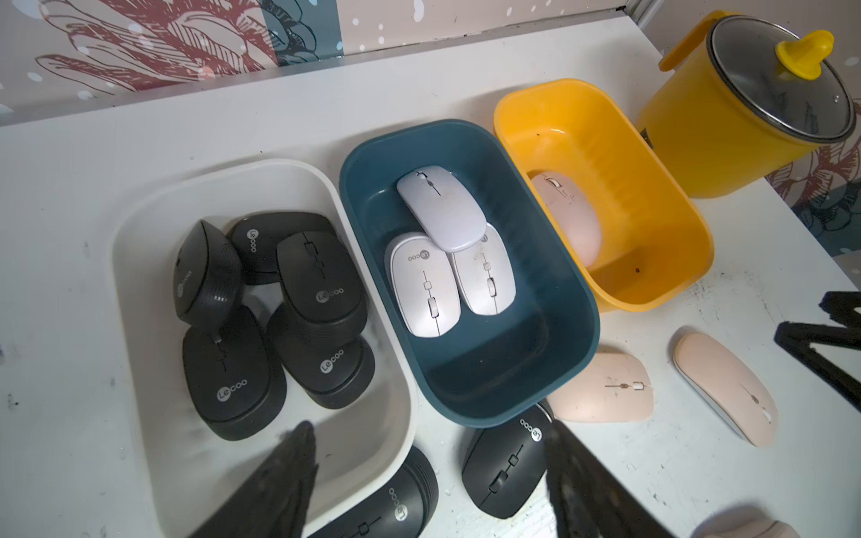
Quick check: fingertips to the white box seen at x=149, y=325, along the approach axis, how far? About 11.1 centimetres
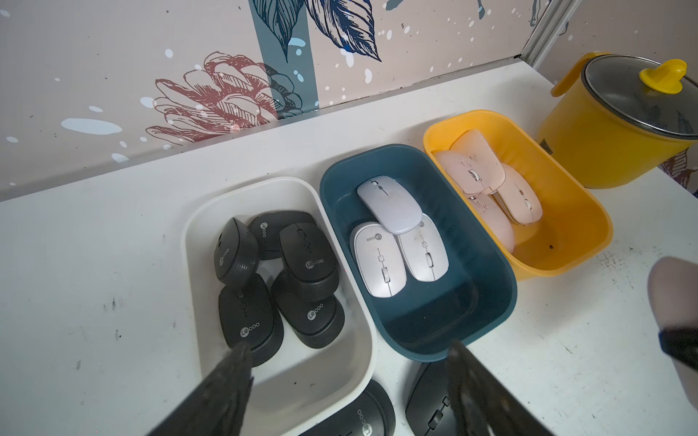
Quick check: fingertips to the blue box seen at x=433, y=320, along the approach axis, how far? About 15.1 centimetres
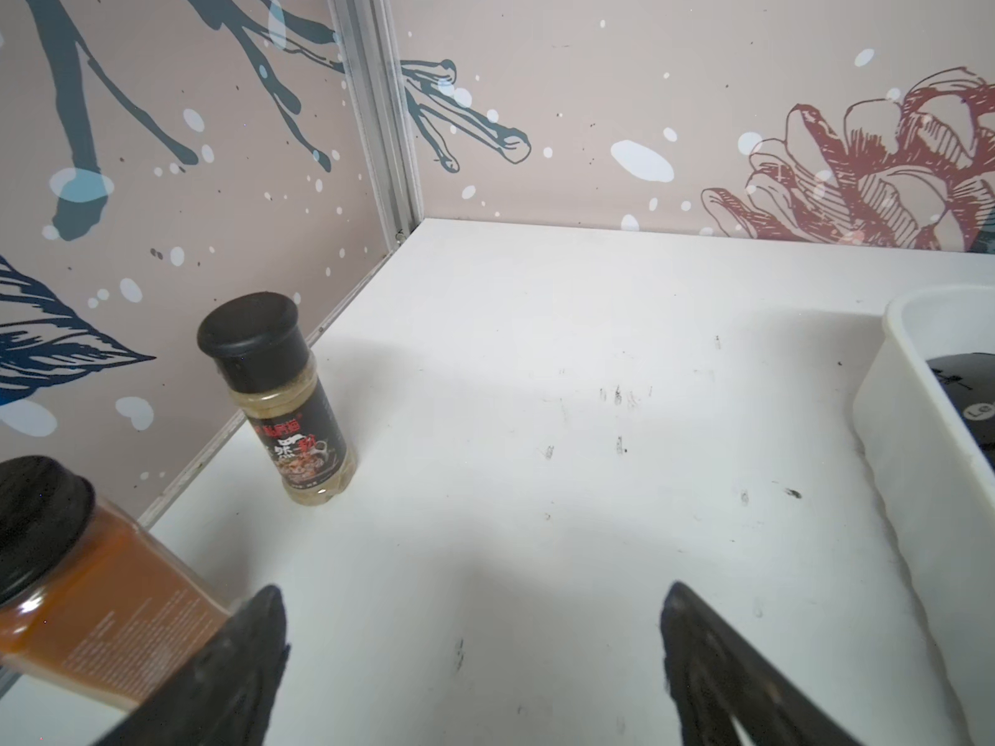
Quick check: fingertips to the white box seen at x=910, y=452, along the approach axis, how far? About 7.5 centimetres
